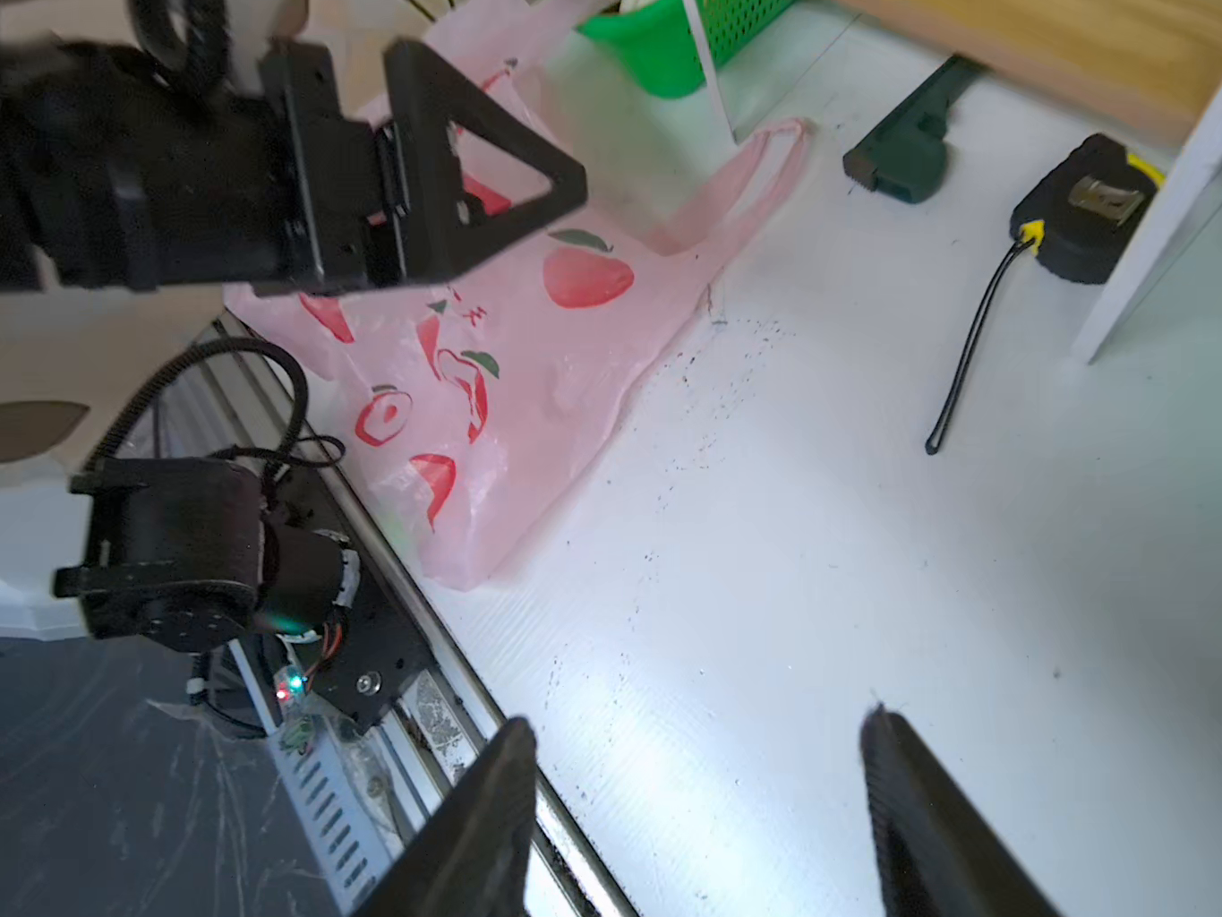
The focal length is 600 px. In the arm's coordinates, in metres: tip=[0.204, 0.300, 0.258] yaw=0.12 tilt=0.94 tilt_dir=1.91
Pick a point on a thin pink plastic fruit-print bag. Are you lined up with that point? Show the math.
Thin pink plastic fruit-print bag: pixel (474, 386)
Spot straight below the gripper: (829, 721)
Gap right in the image ≈ -0.194 m
Gap up in the image ≈ 0.174 m
Image right, in the arm's axes = (cos(yaw), sin(yaw)) = (cos(0.12), sin(0.12)) = (0.993, 0.120)
Image up, in the arm's axes = (-sin(yaw), cos(yaw)) = (-0.120, 0.993)
Move = gap right × image right + gap up × image up = -0.194 × (0.993, 0.120) + 0.174 × (-0.120, 0.993) = (-0.214, 0.150) m
Goal = tip + move = (0.204, 0.300) + (-0.214, 0.150) = (-0.010, 0.450) m
Distance to move = √((-0.214)² + 0.150²) = 0.261 m
Lined up (within 0.02 m)? 0.261 ≥ 0.02, so no
